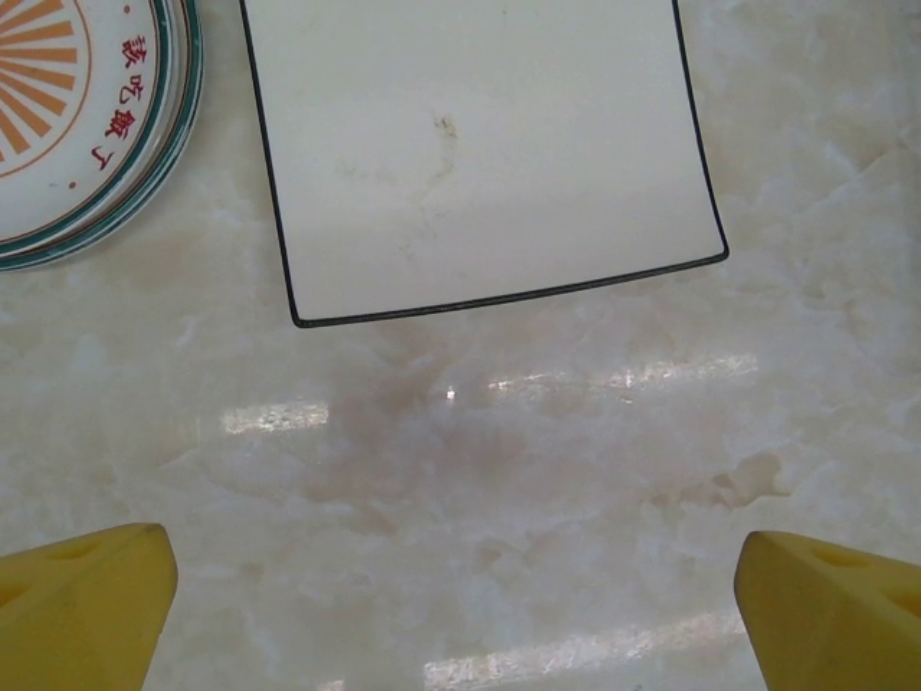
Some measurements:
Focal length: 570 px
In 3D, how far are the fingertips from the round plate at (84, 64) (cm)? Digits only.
27.7

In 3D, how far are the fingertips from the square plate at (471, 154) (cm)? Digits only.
24.2

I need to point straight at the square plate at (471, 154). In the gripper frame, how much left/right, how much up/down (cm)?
0.8 right, then 3.4 up

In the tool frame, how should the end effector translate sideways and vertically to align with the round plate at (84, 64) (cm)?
16.6 left, then 7.7 up

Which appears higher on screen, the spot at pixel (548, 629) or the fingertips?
the fingertips

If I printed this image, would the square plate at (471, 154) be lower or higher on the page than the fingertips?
higher

